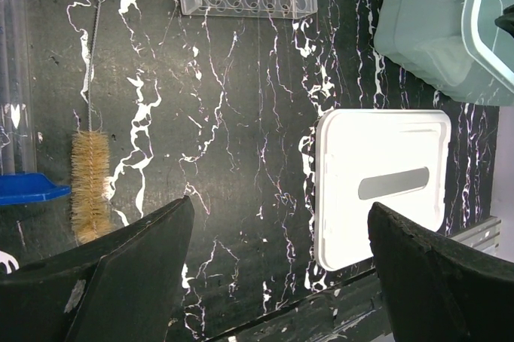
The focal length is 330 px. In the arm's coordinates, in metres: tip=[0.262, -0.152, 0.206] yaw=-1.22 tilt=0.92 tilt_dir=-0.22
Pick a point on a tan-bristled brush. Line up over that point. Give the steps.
Tan-bristled brush: at (90, 153)
Going straight down, the gripper lands at: (159, 159)
Gap right in the image ≈ -0.058 m
Gap up in the image ≈ 0.011 m
Image right, in the arm's axes = (cos(yaw), sin(yaw)) = (cos(-1.22), sin(-1.22)) = (0.344, -0.939)
Image up, in the arm's axes = (-sin(yaw), cos(yaw)) = (0.939, 0.344)
Move = gap right × image right + gap up × image up = -0.058 × (0.344, -0.939) + 0.011 × (0.939, 0.344) = (-0.010, 0.058) m
New position = tip + move = (0.262, -0.152) + (-0.010, 0.058) = (0.252, -0.094) m
Distance to move = √((-0.010)² + 0.058²) = 0.059 m
Lined up before moving (within 0.02 m)? 0.059 ≥ 0.02, so no
